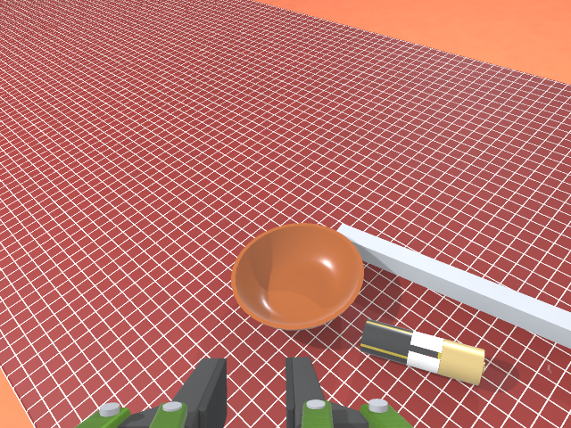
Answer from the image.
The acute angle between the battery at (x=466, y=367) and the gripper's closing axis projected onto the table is 23°.
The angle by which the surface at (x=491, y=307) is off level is 90°.
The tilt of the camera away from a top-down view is 46°.
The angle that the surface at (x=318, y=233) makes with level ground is 63°.
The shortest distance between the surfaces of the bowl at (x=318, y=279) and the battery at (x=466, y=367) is 1.4 cm.
